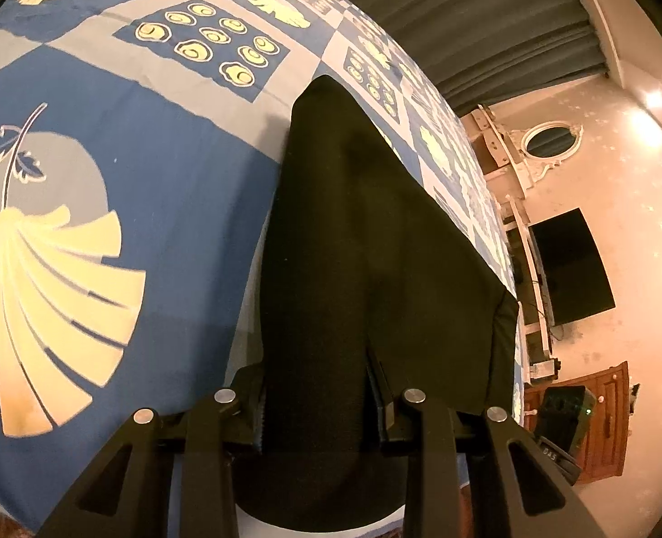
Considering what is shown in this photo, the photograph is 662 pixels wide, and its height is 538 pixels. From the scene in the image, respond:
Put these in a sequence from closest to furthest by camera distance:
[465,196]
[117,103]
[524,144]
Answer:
1. [117,103]
2. [465,196]
3. [524,144]

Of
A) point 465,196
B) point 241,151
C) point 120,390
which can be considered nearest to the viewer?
point 120,390

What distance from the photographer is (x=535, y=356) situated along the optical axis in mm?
1329

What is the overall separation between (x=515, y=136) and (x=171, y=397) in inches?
124.95

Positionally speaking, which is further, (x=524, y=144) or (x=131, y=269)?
(x=524, y=144)

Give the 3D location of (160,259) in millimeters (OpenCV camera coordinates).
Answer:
(-75, -4, 106)

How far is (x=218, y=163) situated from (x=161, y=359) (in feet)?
0.361

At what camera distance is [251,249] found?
143 mm

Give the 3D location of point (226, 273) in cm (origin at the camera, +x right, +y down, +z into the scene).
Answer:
(-5.1, 0.2, 12.8)

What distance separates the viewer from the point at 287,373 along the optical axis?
91 millimetres

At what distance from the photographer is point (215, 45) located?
6.69 inches

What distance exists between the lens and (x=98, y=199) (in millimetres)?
89

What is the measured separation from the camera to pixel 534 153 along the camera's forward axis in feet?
6.821

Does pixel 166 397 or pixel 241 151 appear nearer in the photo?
pixel 166 397

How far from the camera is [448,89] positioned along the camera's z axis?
227.5 cm

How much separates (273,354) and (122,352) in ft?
0.203

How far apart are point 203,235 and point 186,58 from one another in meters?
0.153

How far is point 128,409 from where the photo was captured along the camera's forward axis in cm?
7.6

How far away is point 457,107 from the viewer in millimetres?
2417

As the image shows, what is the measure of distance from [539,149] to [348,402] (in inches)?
125.93

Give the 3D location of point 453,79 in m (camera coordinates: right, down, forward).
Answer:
(1.285, -1.950, 2.171)

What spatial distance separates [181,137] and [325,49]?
1.117ft
